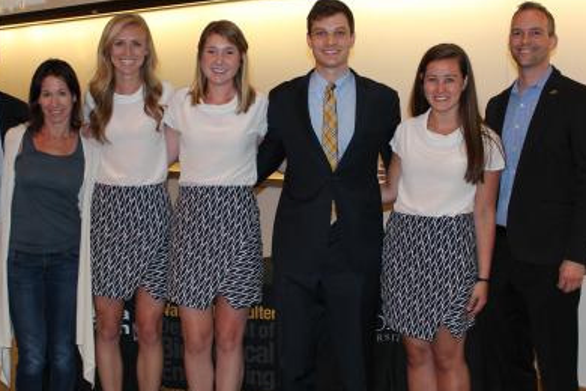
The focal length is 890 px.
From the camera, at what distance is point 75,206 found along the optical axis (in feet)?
10.9

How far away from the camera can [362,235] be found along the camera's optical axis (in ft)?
10.2

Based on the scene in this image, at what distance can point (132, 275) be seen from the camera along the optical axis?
3258mm

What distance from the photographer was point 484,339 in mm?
3379

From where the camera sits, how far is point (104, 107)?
10.7ft

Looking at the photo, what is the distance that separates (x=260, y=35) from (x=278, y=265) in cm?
260

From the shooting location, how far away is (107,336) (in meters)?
3.36

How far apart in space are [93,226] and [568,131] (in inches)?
67.8

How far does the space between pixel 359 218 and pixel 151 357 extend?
974mm

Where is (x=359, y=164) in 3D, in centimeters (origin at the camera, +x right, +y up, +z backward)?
(23, 11, -311)

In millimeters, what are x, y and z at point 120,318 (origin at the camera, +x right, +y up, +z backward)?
(-660, -470, -3380)

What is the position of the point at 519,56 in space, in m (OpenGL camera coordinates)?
(0.80, 0.49, -3.17)

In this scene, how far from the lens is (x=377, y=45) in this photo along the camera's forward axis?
195 inches

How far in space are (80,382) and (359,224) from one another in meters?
1.47

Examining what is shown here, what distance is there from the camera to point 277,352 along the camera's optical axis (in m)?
3.54

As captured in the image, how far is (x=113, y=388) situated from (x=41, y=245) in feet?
2.07

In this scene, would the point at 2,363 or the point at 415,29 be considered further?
the point at 415,29

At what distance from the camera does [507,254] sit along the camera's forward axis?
3163 millimetres

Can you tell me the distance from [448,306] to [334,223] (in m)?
0.47

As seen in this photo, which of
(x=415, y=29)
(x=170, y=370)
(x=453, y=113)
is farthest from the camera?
(x=415, y=29)

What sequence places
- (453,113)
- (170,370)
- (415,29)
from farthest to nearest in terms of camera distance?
(415,29), (170,370), (453,113)

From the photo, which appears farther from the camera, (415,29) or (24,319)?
(415,29)
